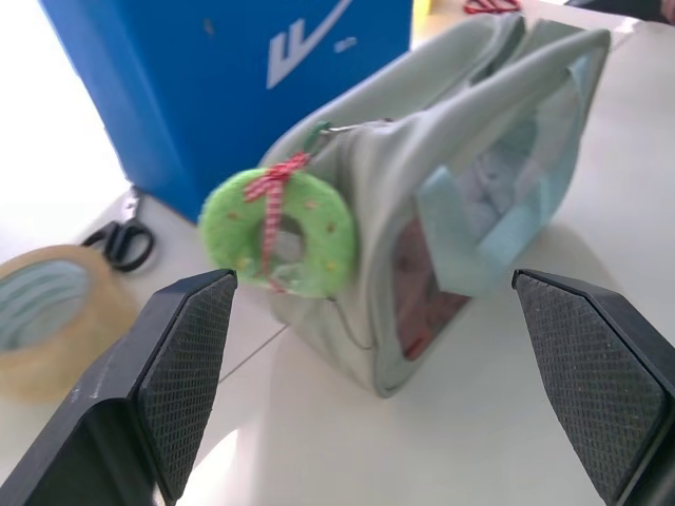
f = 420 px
The point at column 505, row 221 from the green pouch @ column 443, row 200, distance, in centimeters?
Answer: 12 centimetres
How far away does the green pouch @ column 443, row 200 sit from the point where this was shot, in centimeters?
Answer: 19 centimetres
Report the depth difference of the point at column 505, row 221 with respect to the point at column 560, row 382. In centimeters, please.
Answer: 20 centimetres
